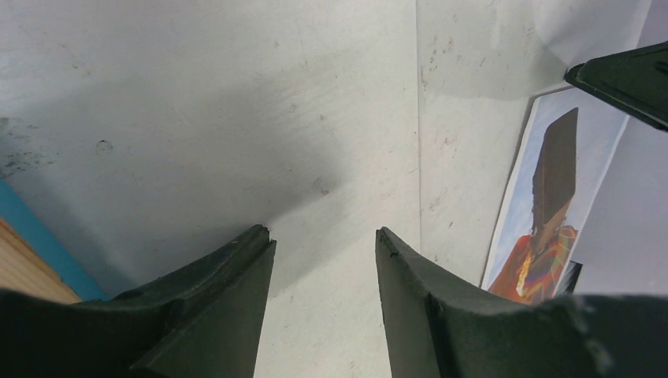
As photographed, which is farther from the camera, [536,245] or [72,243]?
[536,245]

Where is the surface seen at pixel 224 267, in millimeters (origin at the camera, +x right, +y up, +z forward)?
(-30, -21, 94)

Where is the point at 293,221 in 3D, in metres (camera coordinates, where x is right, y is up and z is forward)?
(-0.018, -0.013, 0.160)

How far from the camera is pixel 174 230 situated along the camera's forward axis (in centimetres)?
12.6

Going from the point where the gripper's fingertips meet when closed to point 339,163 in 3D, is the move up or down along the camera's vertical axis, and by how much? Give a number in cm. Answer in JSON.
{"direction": "up", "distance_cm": 3.1}

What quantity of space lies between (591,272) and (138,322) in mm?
736

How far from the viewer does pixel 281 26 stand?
12.1cm

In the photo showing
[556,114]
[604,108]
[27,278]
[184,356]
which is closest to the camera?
[184,356]

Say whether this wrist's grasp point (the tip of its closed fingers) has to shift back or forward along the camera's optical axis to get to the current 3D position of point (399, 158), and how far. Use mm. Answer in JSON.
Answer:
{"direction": "forward", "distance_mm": 40}

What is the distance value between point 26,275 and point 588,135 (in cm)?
47.0

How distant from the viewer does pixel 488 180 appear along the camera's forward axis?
0.875ft

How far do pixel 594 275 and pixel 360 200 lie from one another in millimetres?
621

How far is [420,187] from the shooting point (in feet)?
0.697

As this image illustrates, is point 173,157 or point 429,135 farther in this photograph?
point 429,135

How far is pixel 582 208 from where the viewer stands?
18.66 inches

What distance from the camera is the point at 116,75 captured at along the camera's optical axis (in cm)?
9.7

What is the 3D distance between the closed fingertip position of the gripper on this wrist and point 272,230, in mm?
23

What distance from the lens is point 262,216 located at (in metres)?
0.148

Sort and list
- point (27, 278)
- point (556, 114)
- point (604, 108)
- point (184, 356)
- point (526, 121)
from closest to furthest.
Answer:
point (184, 356) < point (27, 278) < point (526, 121) < point (556, 114) < point (604, 108)

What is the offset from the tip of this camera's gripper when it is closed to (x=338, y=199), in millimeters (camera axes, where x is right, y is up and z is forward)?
(8, 14, 24)

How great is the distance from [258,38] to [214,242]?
8.0cm

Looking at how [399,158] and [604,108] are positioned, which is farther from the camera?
[604,108]

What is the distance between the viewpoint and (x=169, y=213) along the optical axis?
123 millimetres

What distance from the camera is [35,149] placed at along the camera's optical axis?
0.303 feet

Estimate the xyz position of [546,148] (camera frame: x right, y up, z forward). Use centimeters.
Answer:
(19.8, 4.2, 31.3)

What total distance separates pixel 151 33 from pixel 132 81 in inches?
0.59

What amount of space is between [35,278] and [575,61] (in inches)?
14.37
